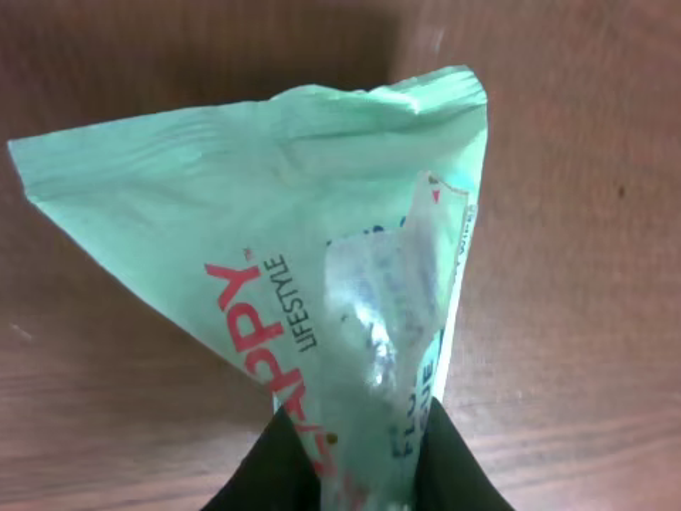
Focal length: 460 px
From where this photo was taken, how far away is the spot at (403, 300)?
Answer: around 8.3 centimetres
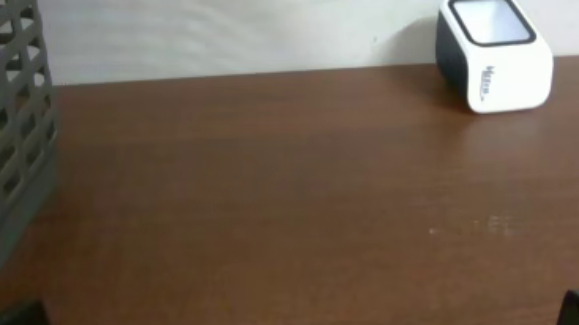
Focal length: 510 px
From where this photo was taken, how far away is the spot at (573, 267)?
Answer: around 33.2 centimetres
